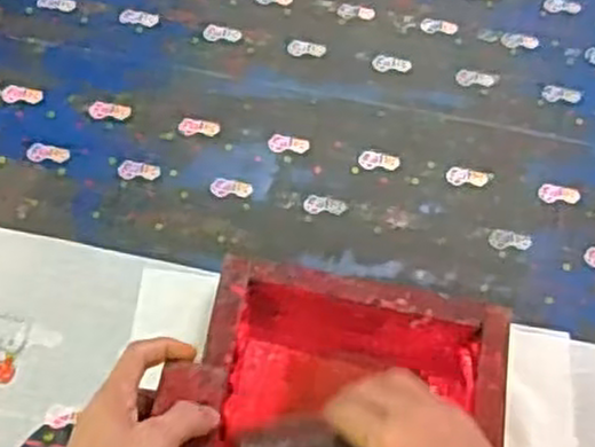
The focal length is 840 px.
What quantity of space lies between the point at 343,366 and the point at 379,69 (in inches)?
10.80

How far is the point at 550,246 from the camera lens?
0.685m

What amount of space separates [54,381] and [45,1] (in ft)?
1.142

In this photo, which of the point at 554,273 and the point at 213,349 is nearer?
the point at 213,349

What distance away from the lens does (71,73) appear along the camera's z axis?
71.2 cm

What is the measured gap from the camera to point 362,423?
1.603ft

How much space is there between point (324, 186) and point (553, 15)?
0.943ft

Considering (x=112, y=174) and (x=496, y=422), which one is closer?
(x=496, y=422)

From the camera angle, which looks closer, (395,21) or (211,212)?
(211,212)

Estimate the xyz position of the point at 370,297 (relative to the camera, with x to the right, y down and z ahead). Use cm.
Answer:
(5.1, 5.2, 60.5)

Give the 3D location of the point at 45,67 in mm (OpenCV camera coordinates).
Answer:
(-217, -135, 712)

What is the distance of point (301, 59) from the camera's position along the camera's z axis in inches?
29.22

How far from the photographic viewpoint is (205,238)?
0.658 meters

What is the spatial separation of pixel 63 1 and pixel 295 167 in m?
0.265

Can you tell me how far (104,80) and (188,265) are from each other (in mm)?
184

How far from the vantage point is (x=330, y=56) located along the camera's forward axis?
0.747 m

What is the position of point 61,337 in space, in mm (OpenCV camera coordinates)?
(-172, 83, 610)

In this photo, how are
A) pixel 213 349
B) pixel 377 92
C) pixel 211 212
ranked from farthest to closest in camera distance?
1. pixel 377 92
2. pixel 211 212
3. pixel 213 349

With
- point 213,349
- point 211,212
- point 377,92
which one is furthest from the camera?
point 377,92

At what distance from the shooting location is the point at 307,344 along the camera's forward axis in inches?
24.64

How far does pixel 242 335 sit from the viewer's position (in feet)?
1.980

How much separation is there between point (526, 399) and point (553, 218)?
15.5cm

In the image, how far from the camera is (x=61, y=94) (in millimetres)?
702
